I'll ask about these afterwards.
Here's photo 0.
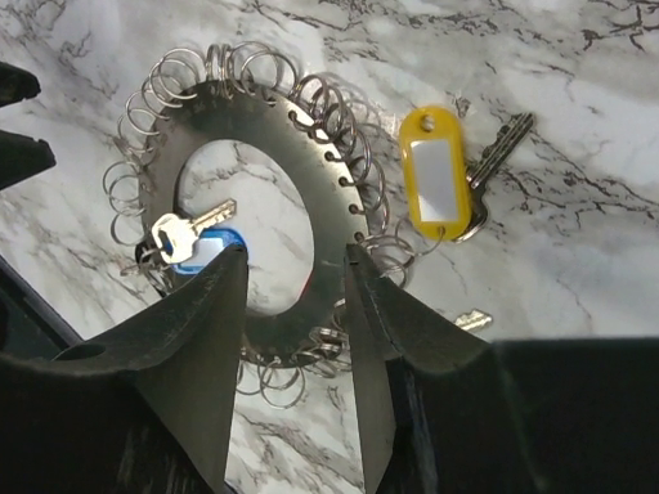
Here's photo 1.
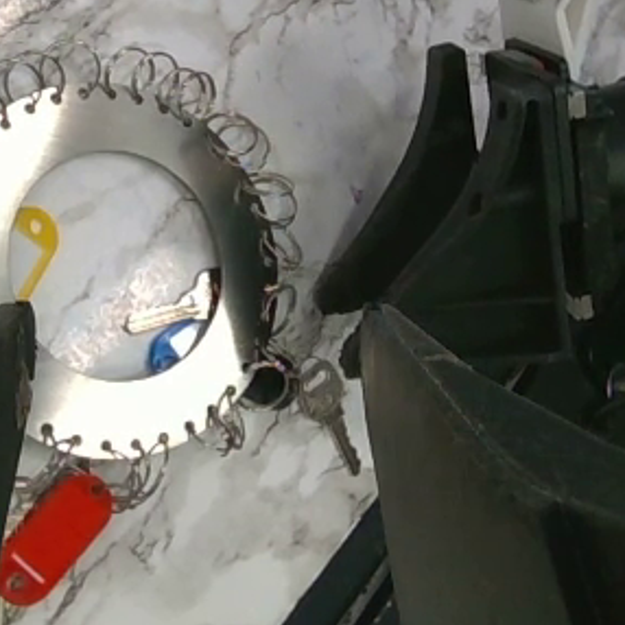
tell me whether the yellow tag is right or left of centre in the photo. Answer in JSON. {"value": "left"}
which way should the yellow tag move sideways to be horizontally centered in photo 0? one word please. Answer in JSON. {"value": "left"}
